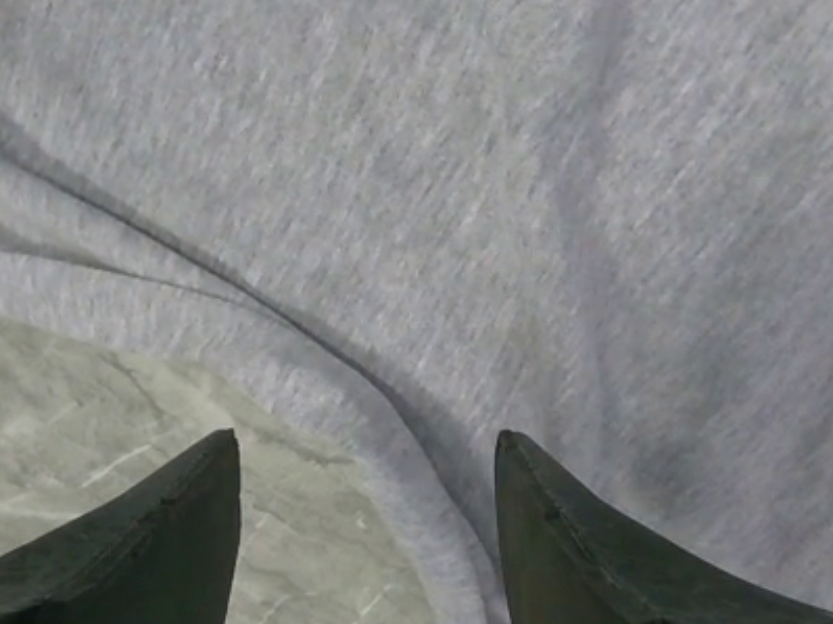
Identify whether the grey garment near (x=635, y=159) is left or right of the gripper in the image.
right
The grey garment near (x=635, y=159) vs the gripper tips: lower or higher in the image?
higher
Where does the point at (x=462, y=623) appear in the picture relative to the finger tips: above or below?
below
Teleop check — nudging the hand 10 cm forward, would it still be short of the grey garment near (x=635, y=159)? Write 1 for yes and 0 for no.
0
